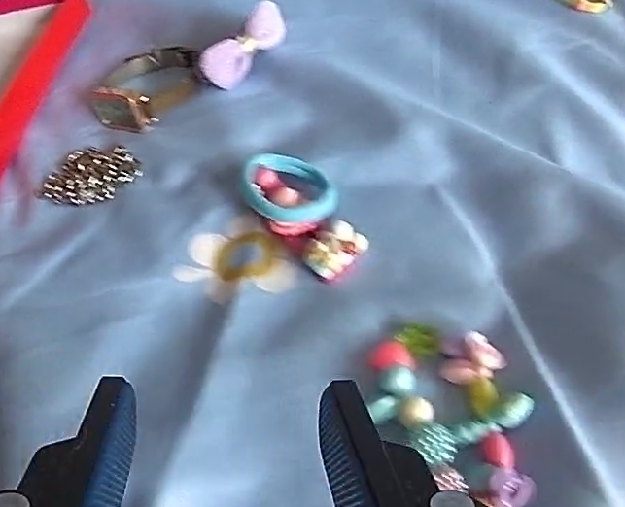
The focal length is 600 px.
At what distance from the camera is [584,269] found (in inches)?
7.28

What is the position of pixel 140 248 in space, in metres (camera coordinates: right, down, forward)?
(-0.070, -0.002, 0.236)

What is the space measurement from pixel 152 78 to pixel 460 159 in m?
0.180

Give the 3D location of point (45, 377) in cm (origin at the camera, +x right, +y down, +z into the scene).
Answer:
(-9.6, 4.6, 19.8)

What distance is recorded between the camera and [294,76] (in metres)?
0.280

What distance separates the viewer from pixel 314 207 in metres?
0.218

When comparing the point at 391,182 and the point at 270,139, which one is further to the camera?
the point at 270,139

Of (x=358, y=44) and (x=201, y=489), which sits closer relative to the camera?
(x=201, y=489)

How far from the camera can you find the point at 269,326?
20.0cm

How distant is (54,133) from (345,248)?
0.191 m

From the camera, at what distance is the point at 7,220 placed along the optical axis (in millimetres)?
263

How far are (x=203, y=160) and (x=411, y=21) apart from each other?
0.129 meters

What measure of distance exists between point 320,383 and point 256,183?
86mm

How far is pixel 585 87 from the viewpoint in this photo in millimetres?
237

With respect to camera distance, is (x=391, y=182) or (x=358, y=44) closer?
(x=391, y=182)

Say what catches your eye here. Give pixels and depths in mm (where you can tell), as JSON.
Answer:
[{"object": "colourful bead bracelet", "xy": [455, 414]}, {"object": "silver chain bracelet", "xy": [91, 177]}, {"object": "watch", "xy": [145, 87]}, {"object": "purple bow", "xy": [242, 46], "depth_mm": 272}]

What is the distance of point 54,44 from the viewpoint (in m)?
0.328

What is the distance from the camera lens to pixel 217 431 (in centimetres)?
17.4
